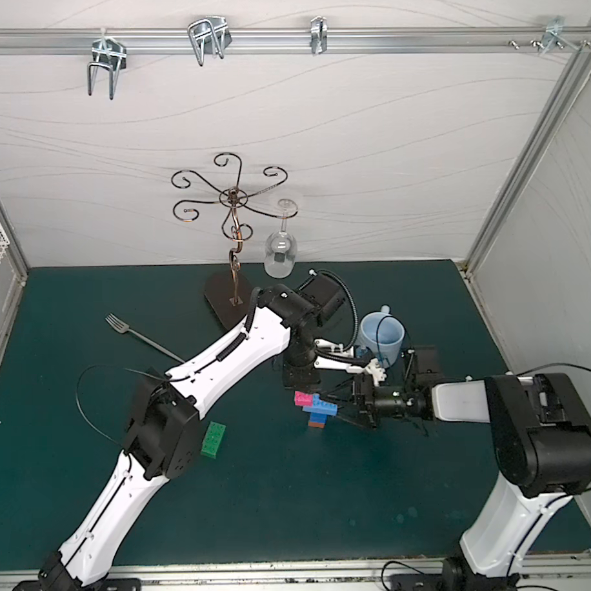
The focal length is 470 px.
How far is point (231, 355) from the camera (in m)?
0.615
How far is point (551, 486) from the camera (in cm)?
53.9
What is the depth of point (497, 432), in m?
0.554
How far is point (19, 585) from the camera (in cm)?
74.7
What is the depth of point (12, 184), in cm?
106.3
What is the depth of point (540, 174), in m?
1.021
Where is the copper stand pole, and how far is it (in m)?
(233, 200), 0.916 m
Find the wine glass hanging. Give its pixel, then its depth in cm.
(281, 252), 99.6 cm
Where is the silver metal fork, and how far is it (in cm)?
(117, 324), 113.3 cm
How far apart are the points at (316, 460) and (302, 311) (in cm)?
41.8
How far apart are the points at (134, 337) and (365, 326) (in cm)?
52.6
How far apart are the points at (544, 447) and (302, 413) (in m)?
0.461
